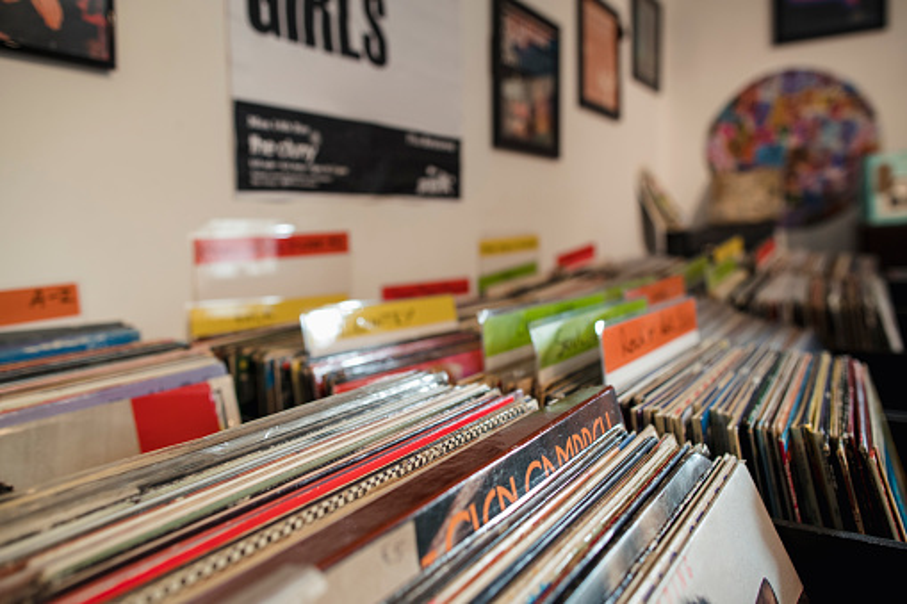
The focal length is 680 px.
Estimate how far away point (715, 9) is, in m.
2.669
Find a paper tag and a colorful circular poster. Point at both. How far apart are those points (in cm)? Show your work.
Paper tag: pixel (376, 323), depth ~ 89.7 cm
Colorful circular poster: pixel (799, 139), depth ~ 253.2 cm
Offset in the image plane ~ 151.5 cm
Depth offset = 253.2 - 89.7 = 163.5 cm
Straight-line distance = sqrt(offset in the image plane**2 + depth offset**2) = sqrt(151.5**2 + 163.5**2) = 222.9 cm
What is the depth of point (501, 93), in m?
1.502
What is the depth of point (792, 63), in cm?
254.7
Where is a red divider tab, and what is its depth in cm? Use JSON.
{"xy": [269, 246], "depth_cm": 106.7}
